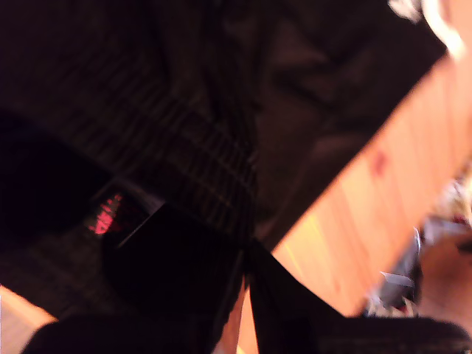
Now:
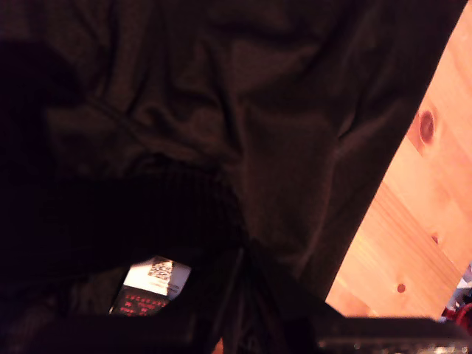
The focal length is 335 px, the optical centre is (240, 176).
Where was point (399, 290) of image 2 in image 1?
[336, 289]
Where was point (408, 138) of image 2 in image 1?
[368, 168]
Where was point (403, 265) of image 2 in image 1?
[342, 268]
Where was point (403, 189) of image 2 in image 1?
[356, 208]
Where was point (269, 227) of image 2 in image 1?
[262, 213]
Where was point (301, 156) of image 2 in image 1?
[297, 161]
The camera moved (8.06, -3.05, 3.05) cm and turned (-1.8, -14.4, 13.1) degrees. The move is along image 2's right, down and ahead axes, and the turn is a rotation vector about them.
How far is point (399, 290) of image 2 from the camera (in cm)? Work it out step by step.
Match in image 1: (336, 289)
Lens distortion: small
With the camera's turn undone = (336, 289) rotated by (1.8, 14.4, -13.1) degrees = (460, 253)
Shift in x = 460 - 399 = 61 px
Pixels from centre = 460 - 240 = 220 px
Depth = (focal length * move right - pixels from centre * move ahead) / shift = (335 * 8.06 - 220 * 3.05) / 61 = (2700.1 - 671) / 61 = 2029.1 / 61 = 33.3 cm
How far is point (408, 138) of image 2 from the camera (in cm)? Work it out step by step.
Match in image 1: (368, 168)
Lens distortion: small
With the camera's turn undone = (368, 168) rotated by (1.8, 14.4, -13.1) degrees = (469, 112)
Shift in x = 469 - 408 = 61 px
Pixels from centre = 469 - 240 = 229 px
Depth = (focal length * move right - pixels from centre * move ahead) / shift = (335 * 8.06 - 229 * 3.05) / 61 = (2700.1 - 698.45) / 61 = 2001.65 / 61 = 32.8 cm
